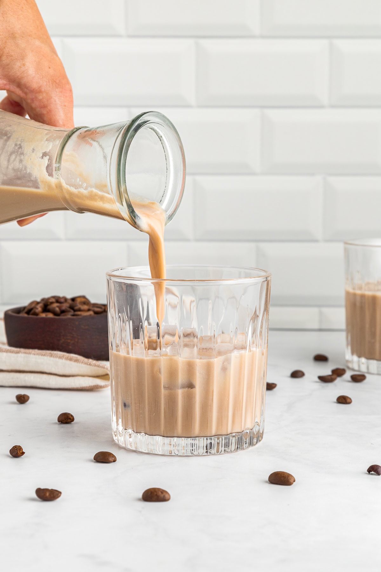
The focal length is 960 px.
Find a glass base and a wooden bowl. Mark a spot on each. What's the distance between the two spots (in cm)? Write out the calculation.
Glass base: pixel (188, 443), depth: about 47.5 cm
Wooden bowl: pixel (59, 333), depth: about 65.6 cm
Offset in the image plane: about 9.9 cm
Depth offset = 65.6 - 47.5 = 18.1 cm
Distance = sqrt(offset in the image plane^2 + depth offset^2) = sqrt(9.9^2 + 18.1^2) = 20.6 cm
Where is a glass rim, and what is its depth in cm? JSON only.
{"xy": [193, 281], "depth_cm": 46.6}
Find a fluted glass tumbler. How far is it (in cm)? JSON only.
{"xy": [187, 358], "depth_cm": 47.2}
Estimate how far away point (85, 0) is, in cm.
83.3
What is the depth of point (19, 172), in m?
0.50
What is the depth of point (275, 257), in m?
0.87
